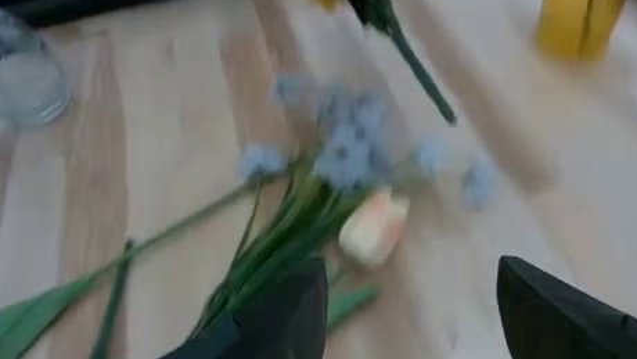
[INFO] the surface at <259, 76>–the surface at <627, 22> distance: 347 millimeters
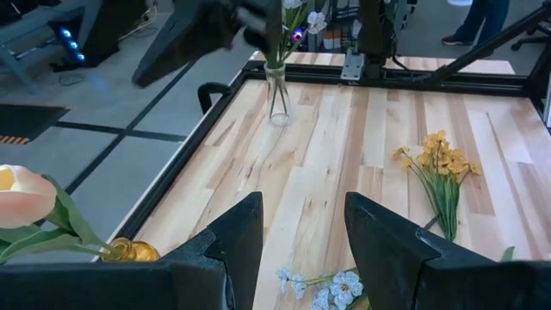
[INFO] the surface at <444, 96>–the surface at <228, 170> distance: 560 millimeters
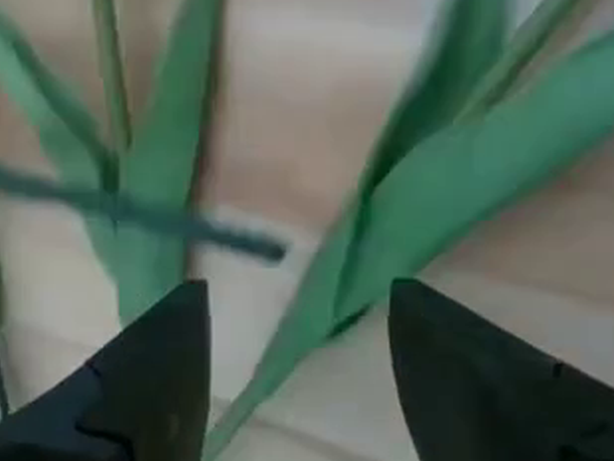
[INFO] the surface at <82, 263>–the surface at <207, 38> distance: 68 millimeters
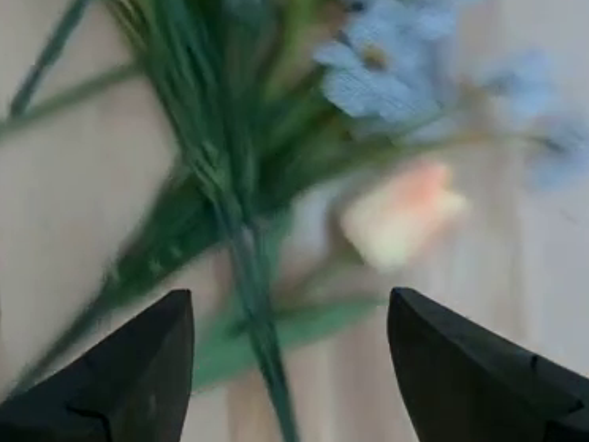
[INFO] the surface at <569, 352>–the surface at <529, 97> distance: 114 millimeters
